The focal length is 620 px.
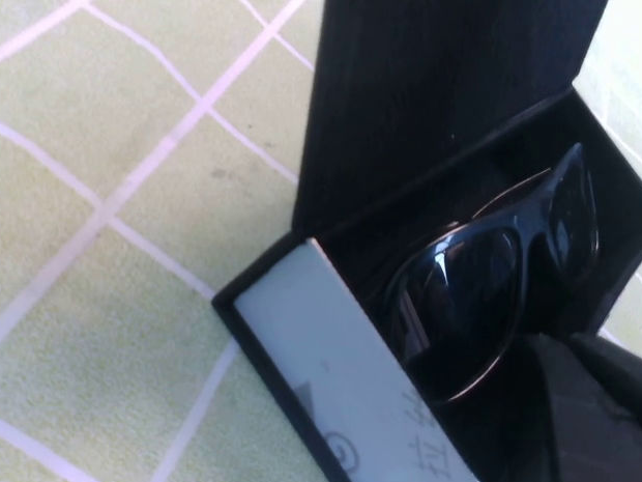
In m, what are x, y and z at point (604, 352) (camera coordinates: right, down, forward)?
(0.044, 0.017, 0.097)

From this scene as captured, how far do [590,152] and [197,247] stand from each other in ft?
0.490

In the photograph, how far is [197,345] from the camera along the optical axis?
0.135m

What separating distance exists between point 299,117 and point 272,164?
2.3cm

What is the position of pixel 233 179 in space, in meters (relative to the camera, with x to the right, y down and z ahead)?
(-0.023, -0.016, 0.163)

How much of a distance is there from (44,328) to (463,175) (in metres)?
0.133

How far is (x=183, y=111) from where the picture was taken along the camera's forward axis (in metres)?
0.163

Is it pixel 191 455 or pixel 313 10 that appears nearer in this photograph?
pixel 191 455

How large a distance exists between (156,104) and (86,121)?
21 mm

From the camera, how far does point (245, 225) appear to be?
15.9cm

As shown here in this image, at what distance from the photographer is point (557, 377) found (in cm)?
8.6

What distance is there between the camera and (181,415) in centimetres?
12.6

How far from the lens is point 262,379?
14.0 cm

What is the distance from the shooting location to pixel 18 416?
109mm

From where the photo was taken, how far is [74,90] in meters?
0.146

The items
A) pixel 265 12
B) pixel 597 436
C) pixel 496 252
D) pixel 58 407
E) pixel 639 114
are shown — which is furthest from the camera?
pixel 639 114

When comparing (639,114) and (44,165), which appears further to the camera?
(639,114)

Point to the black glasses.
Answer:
[490, 283]
